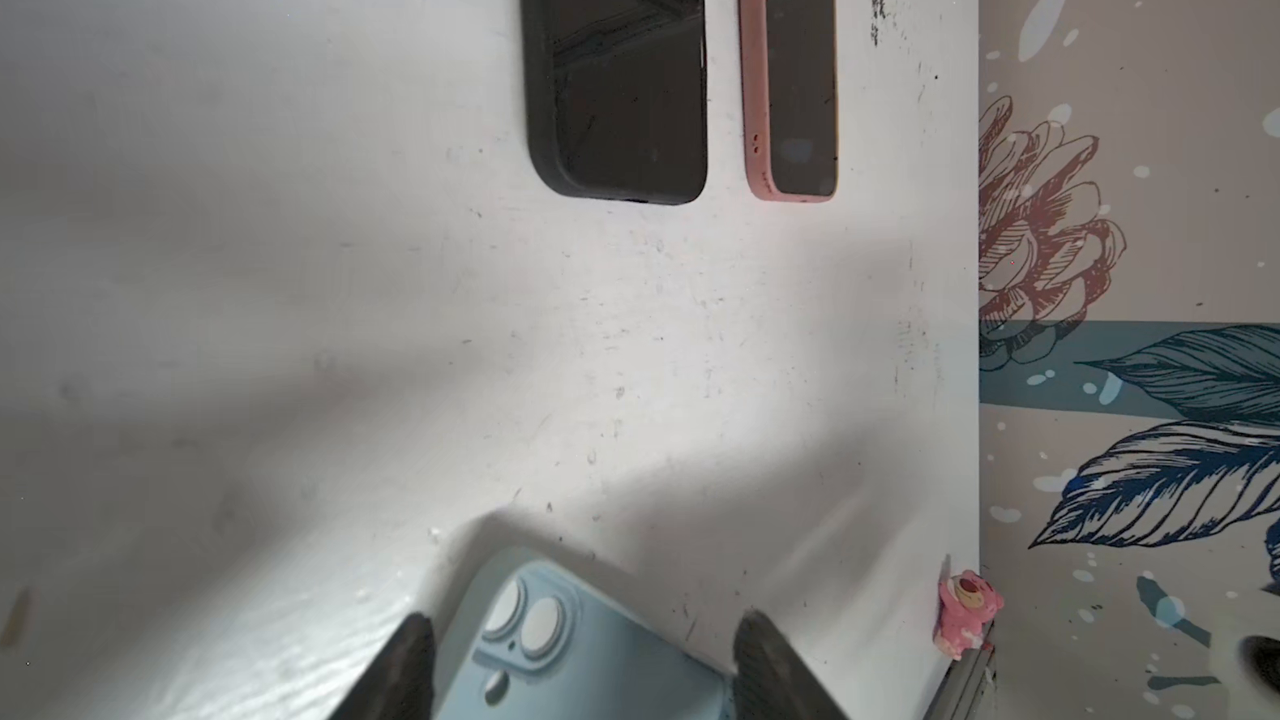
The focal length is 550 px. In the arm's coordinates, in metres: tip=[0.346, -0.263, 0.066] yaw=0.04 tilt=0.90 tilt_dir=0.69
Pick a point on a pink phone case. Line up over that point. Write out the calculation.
Pink phone case: pixel (761, 110)
Going straight down, the gripper lands at: (425, 562)
Error right in the picture ≈ 0.142 m
Error up in the picture ≈ 0.136 m
Picture right, in the arm's axes = (cos(yaw), sin(yaw)) = (cos(0.04), sin(0.04)) = (0.999, 0.040)
Picture up, in the arm's axes = (-sin(yaw), cos(yaw)) = (-0.040, 0.999)
Move = error right · picture right + error up · picture up = 0.142 · (0.999, 0.040) + 0.136 · (-0.040, 0.999) = (0.136, 0.142) m
Target = tip + move = (0.346, -0.263) + (0.136, 0.142) = (0.482, -0.121) m
Distance to move = √(0.136² + 0.142²) = 0.197 m
Lined up before moving (within 0.02 m)? 0.197 ≥ 0.02, so no
